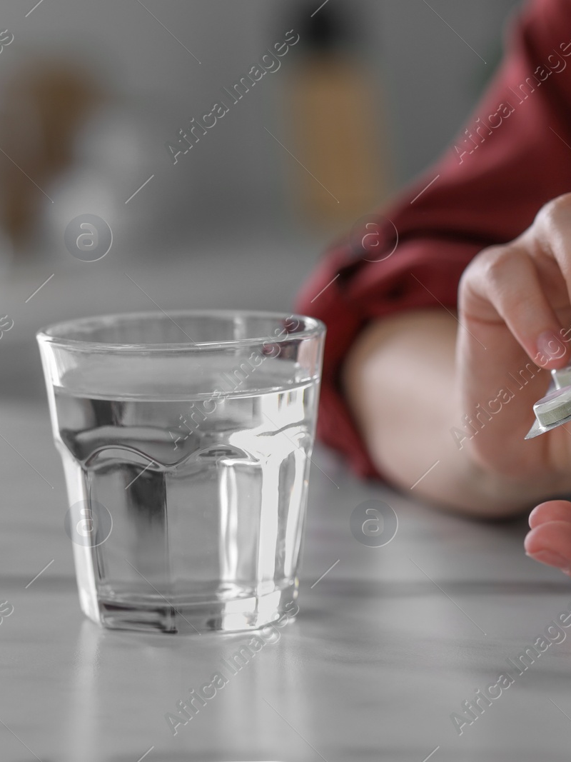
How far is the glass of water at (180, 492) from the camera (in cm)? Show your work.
Opposite edges: (180, 312), (180, 634)
Physical size: about 9.4 cm
Size in pixels = 634 - 312 = 322 px
Focal length: about 3490 px
Distance from the camera = focal length * physical size / size in pixels = 3490 * 9.4 / 322 = 101.9 cm
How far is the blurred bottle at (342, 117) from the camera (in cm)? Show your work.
Opposite edges: (318, 0), (342, 233)
Physical size: about 21.7 cm
Size in pixels = sqrt((342 - 318)^2 + (233 - 0)^2) = 234 px
Distance from the camera = focal length * physical size / size in pixels = 3490 * 21.7 / 234 = 323.6 cm
